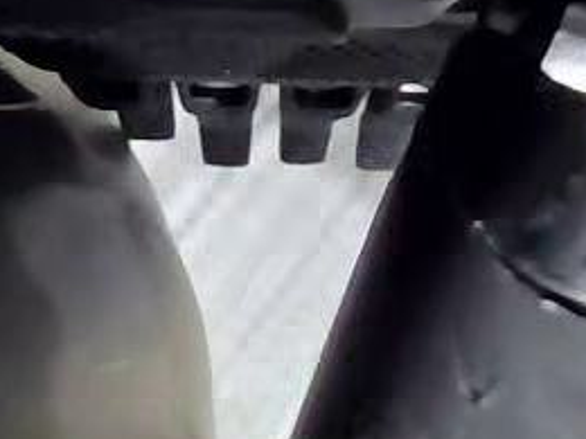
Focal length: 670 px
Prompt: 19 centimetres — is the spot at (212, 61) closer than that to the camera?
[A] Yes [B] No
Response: [A] Yes

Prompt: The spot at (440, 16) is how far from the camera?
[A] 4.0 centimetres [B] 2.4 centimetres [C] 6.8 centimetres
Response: [C] 6.8 centimetres

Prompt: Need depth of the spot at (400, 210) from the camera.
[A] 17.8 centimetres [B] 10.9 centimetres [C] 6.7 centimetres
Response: [C] 6.7 centimetres

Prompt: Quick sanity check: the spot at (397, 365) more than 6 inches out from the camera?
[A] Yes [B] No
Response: [B] No

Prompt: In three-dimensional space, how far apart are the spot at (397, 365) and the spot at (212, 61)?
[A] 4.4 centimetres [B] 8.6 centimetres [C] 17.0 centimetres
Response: [A] 4.4 centimetres

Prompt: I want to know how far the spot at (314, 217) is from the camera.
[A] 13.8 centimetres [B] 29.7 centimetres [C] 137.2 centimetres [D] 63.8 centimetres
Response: [D] 63.8 centimetres

